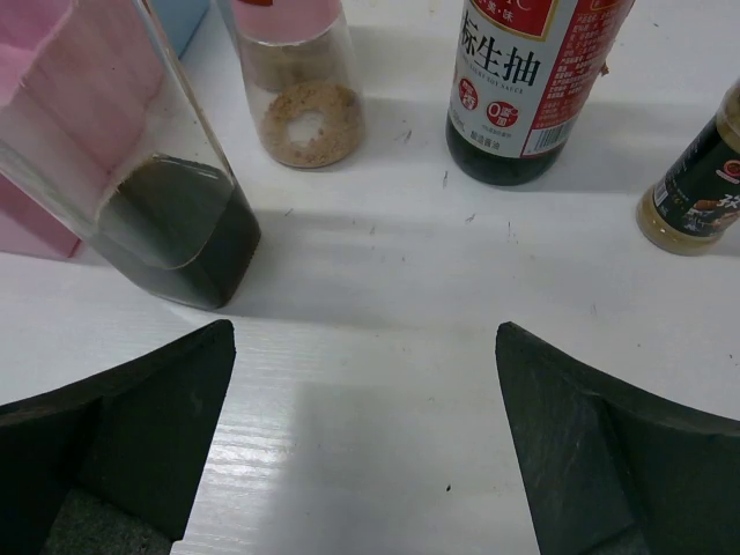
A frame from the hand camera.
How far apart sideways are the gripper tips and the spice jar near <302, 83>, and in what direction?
Looks like 3.1 cm left.

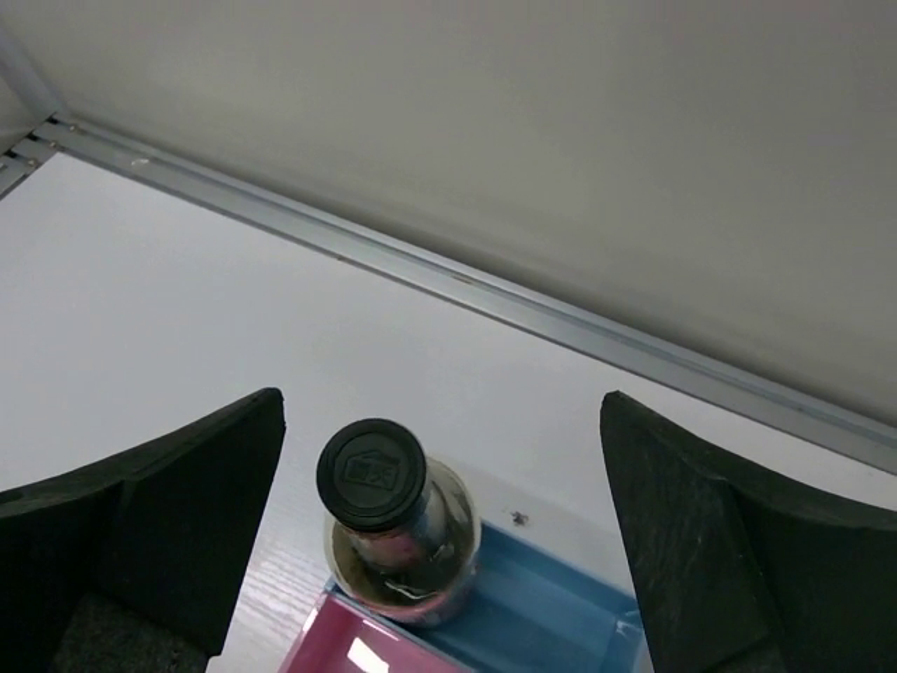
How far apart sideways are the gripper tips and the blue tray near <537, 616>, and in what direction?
Looks like 5.6 cm right.

